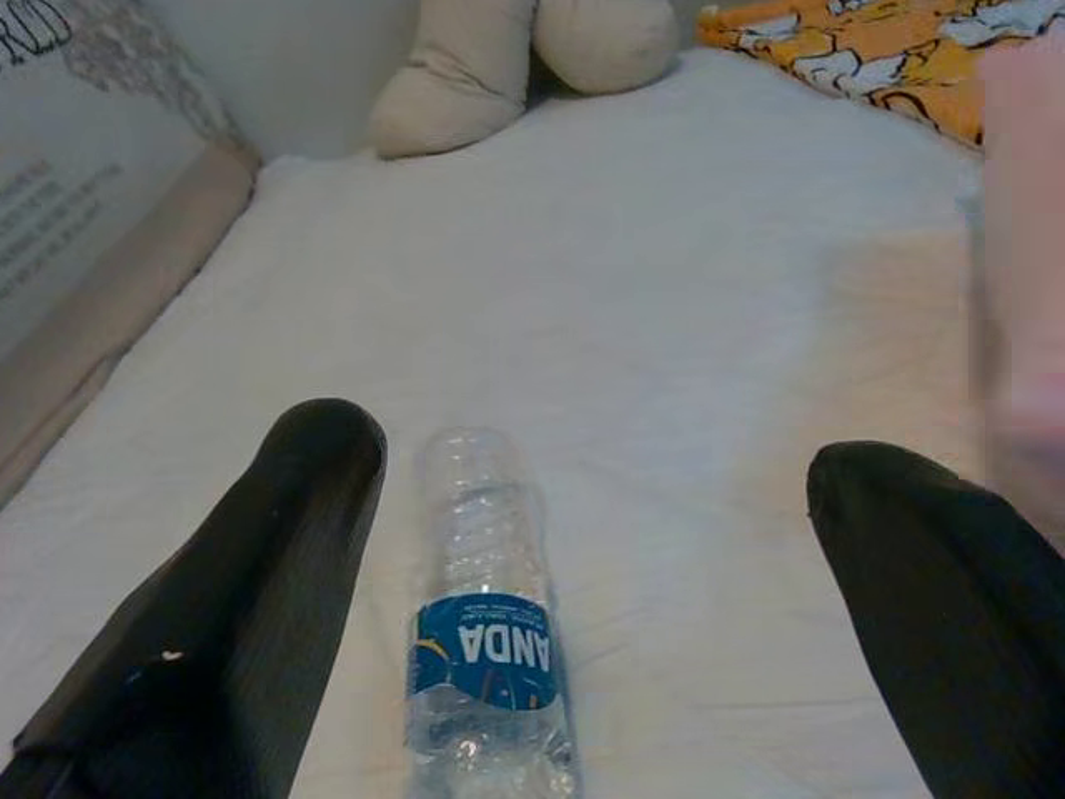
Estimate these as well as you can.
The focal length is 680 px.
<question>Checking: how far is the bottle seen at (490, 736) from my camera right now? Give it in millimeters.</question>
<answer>Somewhere near 254 millimeters.</answer>
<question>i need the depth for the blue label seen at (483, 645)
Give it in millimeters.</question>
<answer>About 259 millimeters from the camera.</answer>
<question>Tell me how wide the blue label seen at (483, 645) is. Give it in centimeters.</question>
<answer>Looks like 5.6 centimeters.</answer>
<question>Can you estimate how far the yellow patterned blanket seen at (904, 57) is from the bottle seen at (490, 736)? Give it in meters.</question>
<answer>roughly 0.849 meters</answer>
